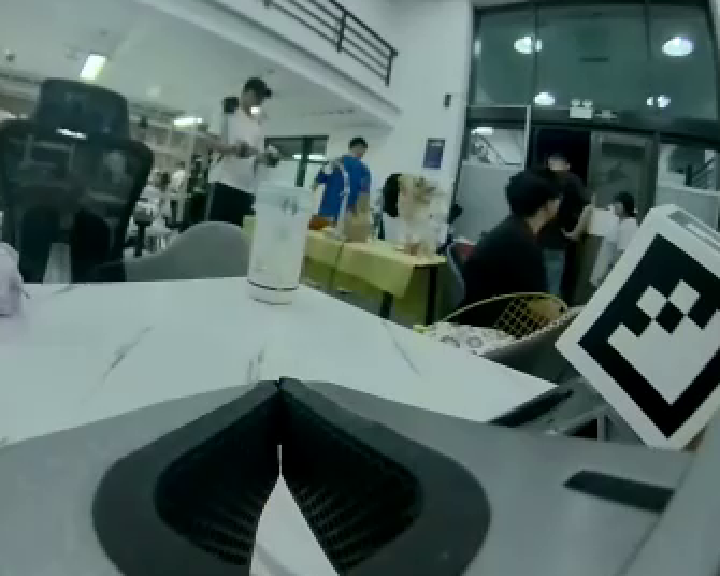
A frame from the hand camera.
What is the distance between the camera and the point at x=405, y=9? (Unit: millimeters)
Approximately 4535 mm
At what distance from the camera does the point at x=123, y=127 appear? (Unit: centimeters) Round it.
Approximately 75 cm
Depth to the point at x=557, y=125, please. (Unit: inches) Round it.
Approximately 158 in
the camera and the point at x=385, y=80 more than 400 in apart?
Nope
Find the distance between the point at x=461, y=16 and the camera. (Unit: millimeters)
Approximately 4128 mm
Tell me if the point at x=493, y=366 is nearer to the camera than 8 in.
Nope
